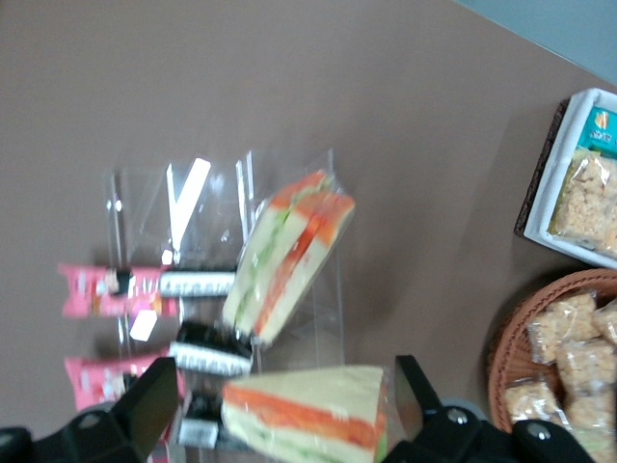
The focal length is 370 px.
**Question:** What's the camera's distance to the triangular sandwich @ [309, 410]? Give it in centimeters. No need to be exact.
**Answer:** Estimated at 27 centimeters.

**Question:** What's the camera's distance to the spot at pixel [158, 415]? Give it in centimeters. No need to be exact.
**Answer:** Estimated at 12 centimeters.

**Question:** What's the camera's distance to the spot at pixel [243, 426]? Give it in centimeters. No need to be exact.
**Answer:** Estimated at 30 centimeters.

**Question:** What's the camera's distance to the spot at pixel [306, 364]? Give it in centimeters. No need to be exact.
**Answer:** Estimated at 49 centimeters.

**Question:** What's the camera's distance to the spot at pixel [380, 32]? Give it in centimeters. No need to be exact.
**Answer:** Estimated at 48 centimeters.

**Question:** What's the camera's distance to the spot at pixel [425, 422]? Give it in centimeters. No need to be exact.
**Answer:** Estimated at 10 centimeters.

